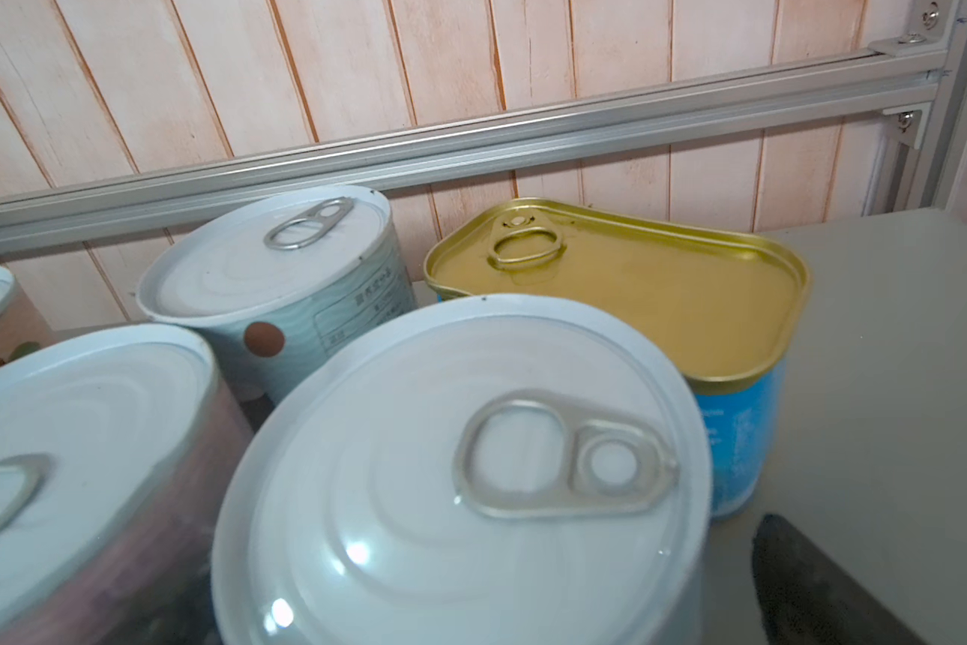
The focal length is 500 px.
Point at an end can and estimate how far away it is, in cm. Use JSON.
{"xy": [465, 520], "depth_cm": 6.9}
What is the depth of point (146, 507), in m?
0.084
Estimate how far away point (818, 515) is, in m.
0.123
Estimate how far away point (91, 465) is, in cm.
9.3
